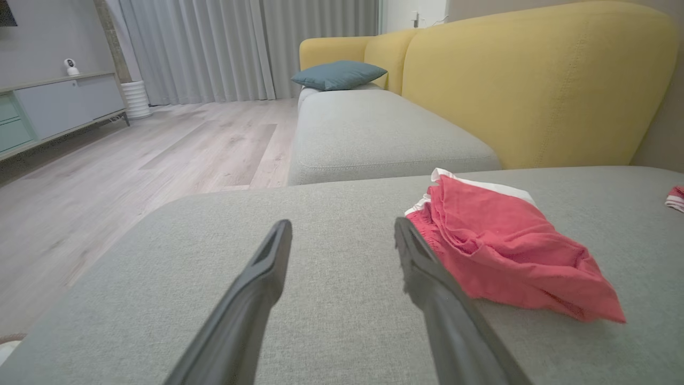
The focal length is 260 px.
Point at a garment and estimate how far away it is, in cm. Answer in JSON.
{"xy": [516, 263], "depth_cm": 19.0}
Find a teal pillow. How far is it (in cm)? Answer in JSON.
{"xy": [345, 74], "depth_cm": 159.5}
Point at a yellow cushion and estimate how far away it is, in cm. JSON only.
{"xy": [545, 76], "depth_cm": 57.0}
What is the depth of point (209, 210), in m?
0.404
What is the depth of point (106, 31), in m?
2.387
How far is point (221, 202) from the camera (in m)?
0.425
